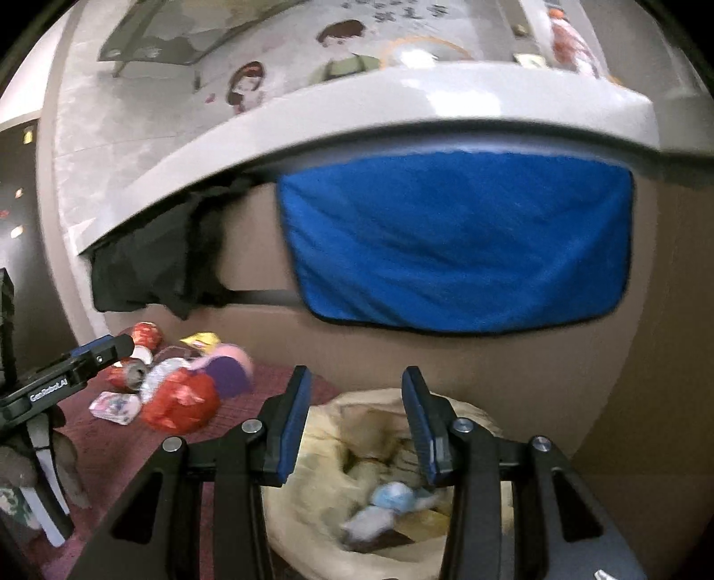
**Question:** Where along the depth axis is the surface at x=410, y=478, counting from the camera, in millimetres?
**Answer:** 231 mm

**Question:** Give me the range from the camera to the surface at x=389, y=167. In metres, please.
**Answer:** 0.22 m

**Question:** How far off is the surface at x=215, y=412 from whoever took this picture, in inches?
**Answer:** 12 in

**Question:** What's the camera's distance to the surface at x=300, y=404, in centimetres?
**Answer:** 9 cm

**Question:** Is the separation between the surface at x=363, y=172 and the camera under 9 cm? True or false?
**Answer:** false

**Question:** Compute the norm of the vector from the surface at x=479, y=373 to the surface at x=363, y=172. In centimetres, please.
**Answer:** 25 cm

